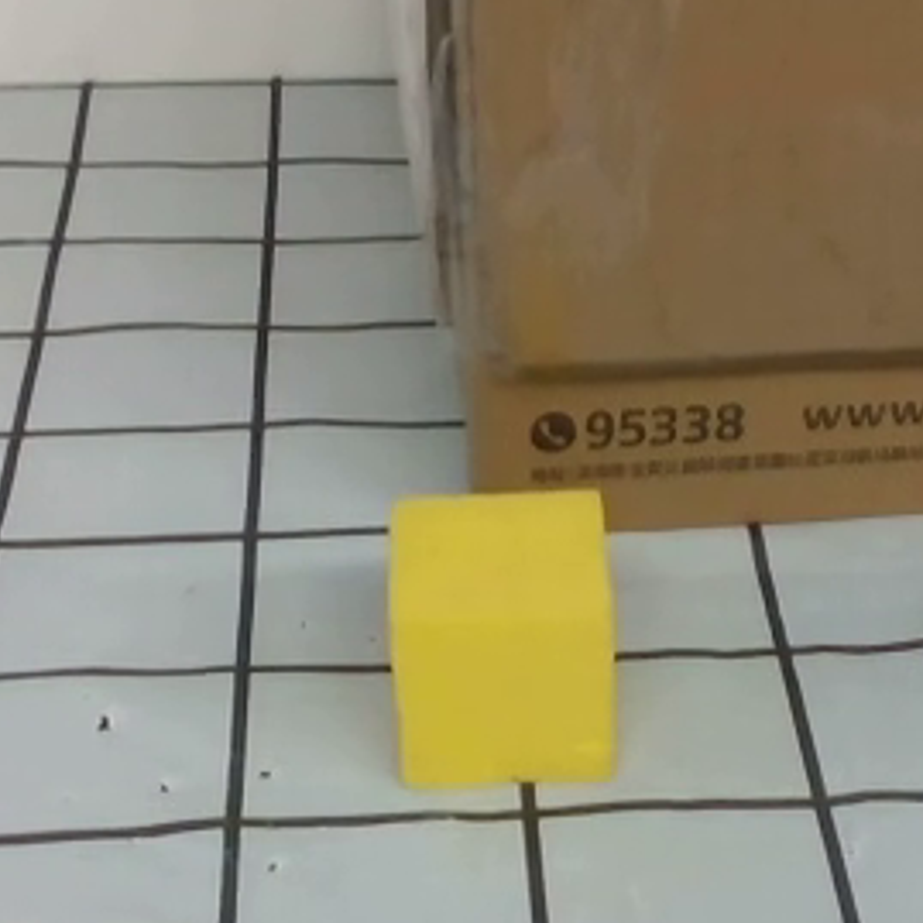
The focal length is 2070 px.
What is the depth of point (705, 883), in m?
0.331
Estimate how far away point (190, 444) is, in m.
0.423
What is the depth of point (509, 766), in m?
0.345
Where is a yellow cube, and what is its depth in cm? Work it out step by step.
Location: (506, 636)
Edge pixels: (497, 497), (509, 781)
Size in pixels = sqrt((509 - 497)^2 + (781 - 497)^2) = 284 px
Real size: about 4.8 cm
Distance from the camera = focal length * real size / size in pixels = 2070 * 4.8 / 284 = 35.0 cm
